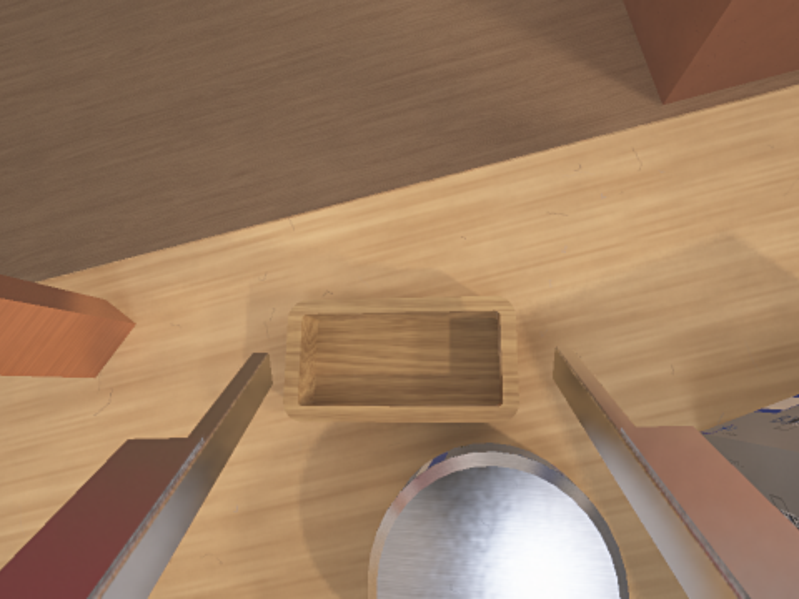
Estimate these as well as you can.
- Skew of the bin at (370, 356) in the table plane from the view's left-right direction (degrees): 1 degree
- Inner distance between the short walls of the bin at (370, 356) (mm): 78 millimeters
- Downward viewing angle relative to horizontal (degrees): 76 degrees
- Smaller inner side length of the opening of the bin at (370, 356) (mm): 36 millimeters
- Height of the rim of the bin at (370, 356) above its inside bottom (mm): 19 millimeters
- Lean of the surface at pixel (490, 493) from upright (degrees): 90 degrees
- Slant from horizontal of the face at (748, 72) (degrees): 90 degrees
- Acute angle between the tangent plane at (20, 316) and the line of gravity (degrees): 0 degrees
